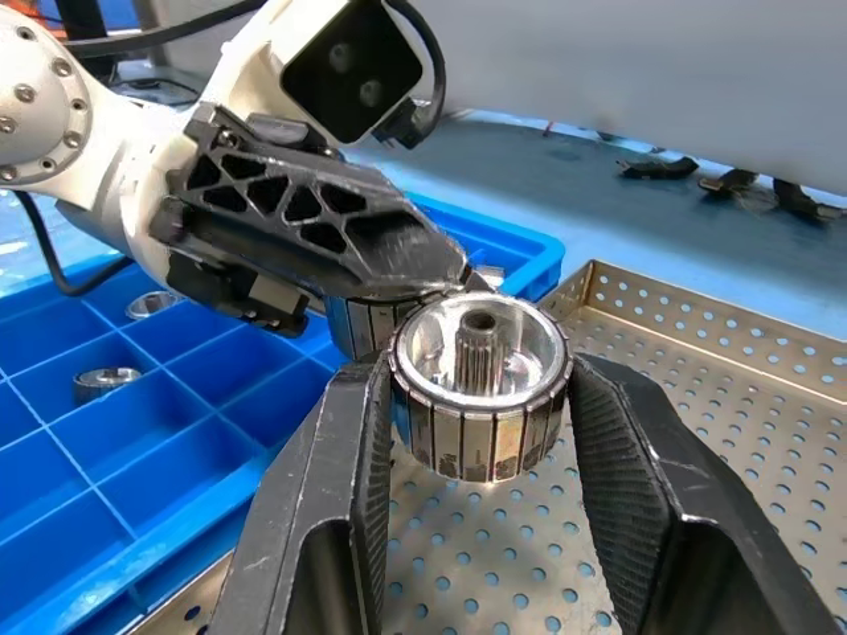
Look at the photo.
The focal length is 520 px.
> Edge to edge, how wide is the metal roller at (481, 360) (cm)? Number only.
2.9
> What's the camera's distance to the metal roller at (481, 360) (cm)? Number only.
9.1
